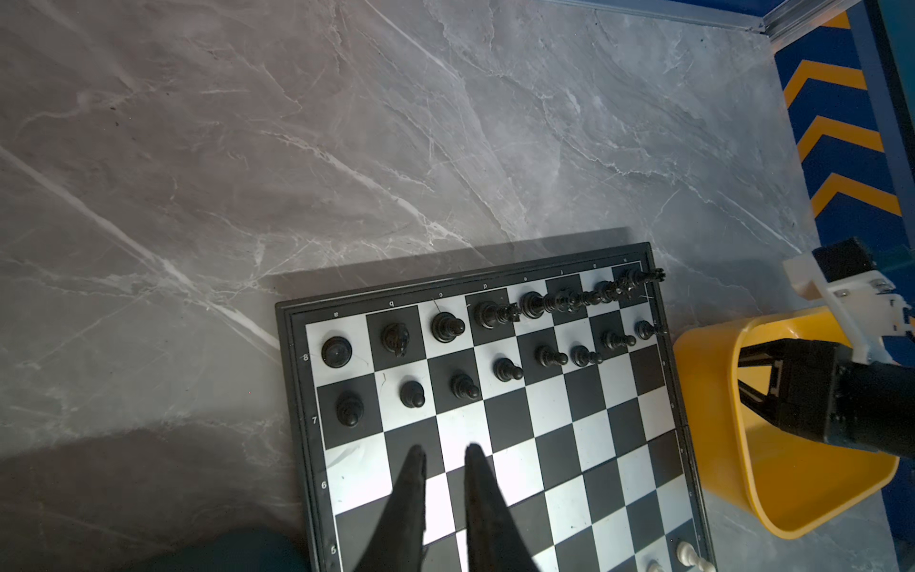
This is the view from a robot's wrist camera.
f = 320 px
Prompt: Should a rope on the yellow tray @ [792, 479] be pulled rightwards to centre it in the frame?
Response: no

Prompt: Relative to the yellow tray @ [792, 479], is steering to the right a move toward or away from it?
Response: toward

